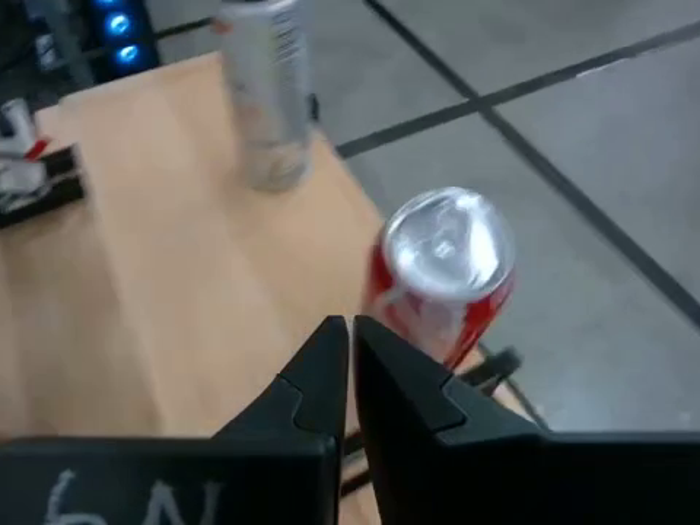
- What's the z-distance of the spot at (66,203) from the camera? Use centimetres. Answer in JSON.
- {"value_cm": 53.3}
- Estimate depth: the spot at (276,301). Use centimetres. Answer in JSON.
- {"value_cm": 32.0}
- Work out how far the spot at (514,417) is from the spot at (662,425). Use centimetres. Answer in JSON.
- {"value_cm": 153.5}
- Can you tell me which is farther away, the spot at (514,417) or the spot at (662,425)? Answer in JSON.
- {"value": "spot at (662,425)"}
